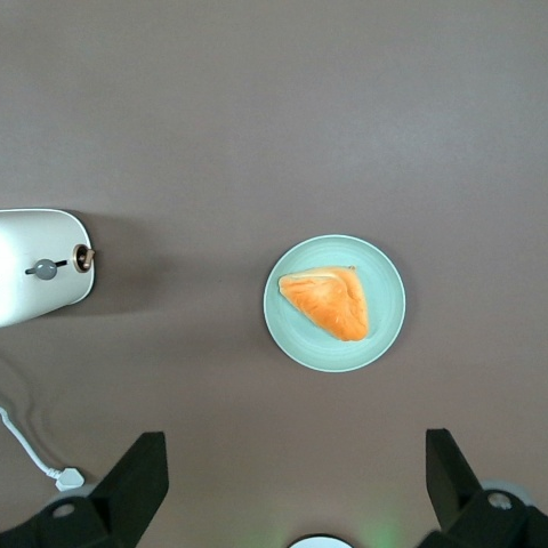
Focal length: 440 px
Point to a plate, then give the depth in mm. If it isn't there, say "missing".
x=387, y=304, 628 mm
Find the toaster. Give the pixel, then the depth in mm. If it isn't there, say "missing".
x=16, y=268, 476 mm
